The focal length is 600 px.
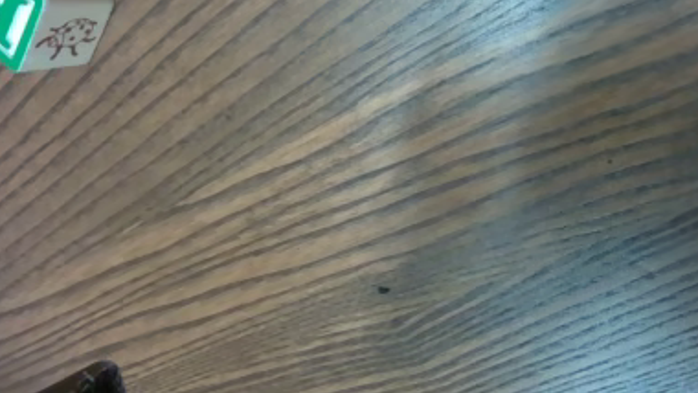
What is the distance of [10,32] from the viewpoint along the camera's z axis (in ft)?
0.659

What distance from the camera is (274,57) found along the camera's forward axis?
20.2 centimetres

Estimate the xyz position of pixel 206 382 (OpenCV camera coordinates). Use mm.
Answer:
(-59, 78, 259)

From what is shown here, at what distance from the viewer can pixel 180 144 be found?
8.93 inches

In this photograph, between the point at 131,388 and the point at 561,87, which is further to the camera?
the point at 131,388

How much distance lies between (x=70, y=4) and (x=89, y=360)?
16.0cm

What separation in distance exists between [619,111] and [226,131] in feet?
0.435

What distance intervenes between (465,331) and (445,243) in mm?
33

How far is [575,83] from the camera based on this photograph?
0.553 ft

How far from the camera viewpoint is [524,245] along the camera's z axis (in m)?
0.189

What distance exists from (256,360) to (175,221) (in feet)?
0.210

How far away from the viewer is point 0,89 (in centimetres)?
25.1

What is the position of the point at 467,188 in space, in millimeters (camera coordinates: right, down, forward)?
(39, -3, 191)

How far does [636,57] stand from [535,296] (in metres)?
0.082

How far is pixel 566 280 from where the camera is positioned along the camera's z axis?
188 mm

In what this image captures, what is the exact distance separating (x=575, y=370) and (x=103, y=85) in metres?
0.199

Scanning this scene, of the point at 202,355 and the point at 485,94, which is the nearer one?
the point at 485,94

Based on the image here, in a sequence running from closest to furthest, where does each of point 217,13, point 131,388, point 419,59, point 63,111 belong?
1. point 419,59
2. point 217,13
3. point 63,111
4. point 131,388

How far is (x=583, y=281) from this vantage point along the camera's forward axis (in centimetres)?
18.6

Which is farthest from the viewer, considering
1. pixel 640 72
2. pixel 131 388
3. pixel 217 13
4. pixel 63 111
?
pixel 131 388

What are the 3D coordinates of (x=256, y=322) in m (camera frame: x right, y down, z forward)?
(-0.035, 0.049, 0.240)

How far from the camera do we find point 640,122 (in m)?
0.165

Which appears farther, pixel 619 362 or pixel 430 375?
pixel 430 375
